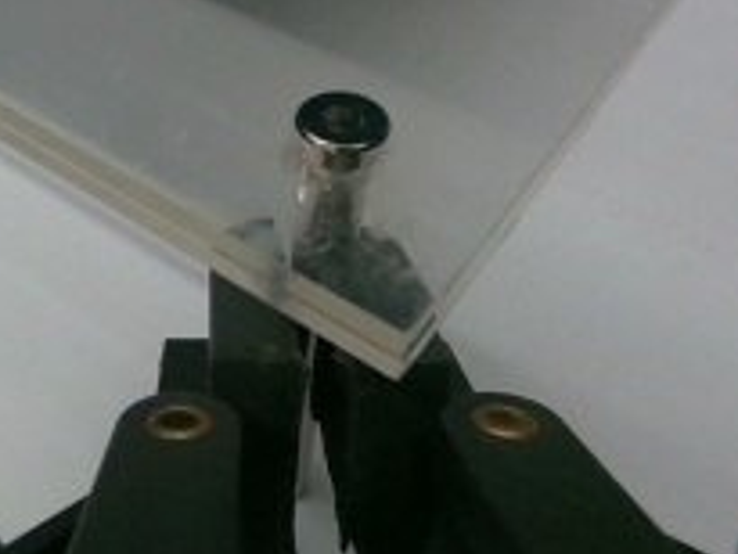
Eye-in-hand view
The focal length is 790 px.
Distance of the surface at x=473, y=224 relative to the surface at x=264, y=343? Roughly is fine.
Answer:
0.06 m
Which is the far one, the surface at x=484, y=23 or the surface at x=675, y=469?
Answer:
the surface at x=484, y=23
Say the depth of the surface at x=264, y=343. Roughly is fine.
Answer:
0.08 m
